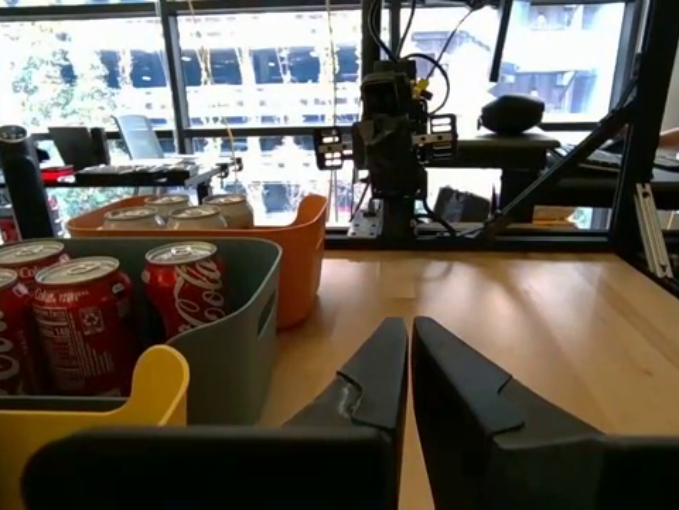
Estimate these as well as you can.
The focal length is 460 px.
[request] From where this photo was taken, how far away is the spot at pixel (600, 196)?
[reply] It's about 992 mm away.
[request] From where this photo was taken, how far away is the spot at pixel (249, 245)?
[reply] It's about 432 mm away.
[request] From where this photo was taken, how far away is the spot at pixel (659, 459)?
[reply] It's about 33 mm away.
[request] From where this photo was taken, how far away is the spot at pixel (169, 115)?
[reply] It's about 3390 mm away.
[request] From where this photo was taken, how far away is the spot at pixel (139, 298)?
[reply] It's about 404 mm away.
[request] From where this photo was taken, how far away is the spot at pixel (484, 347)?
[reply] It's about 482 mm away.
